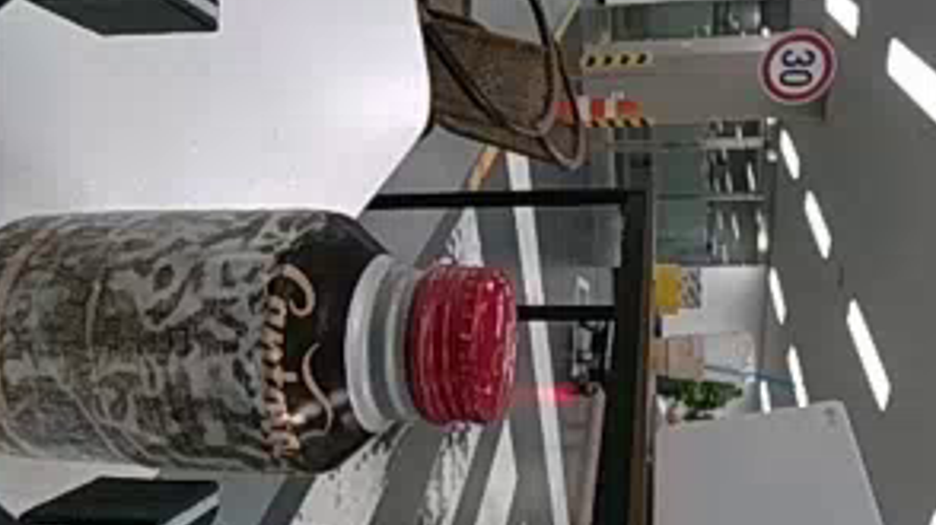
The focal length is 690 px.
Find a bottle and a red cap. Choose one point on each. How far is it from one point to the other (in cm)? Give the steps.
Bottle: at (192, 342), depth ≈ 14.6 cm
Red cap: at (460, 332), depth ≈ 15.7 cm
Difference in the image plane ≈ 5.6 cm
Depth difference = 15.7 - 14.6 = 1.1 cm
Straight-line distance = √(difference in the image plane² + depth difference²) = √(5.6² + 1.1²) = 5.7 cm
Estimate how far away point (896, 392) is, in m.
5.367
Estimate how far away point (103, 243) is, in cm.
16.2
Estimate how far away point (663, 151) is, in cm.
1057.7
